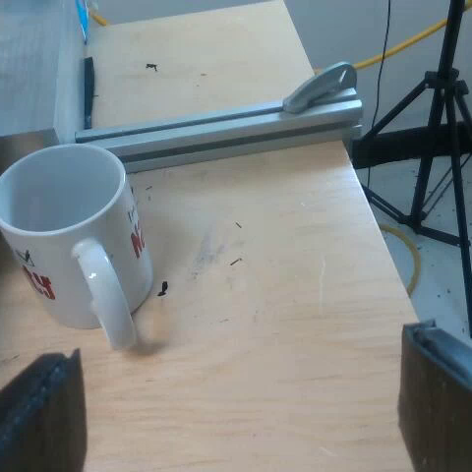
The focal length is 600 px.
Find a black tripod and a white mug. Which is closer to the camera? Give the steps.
Black tripod: pixel (449, 111), depth ≈ 113.5 cm
White mug: pixel (68, 237), depth ≈ 33.6 cm
Comparison: 33.6 < 113.5
Answer: white mug
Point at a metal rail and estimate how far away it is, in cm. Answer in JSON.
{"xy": [227, 128], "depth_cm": 49.0}
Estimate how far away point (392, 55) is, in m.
1.187
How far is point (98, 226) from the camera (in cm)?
34.2
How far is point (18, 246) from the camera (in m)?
0.348
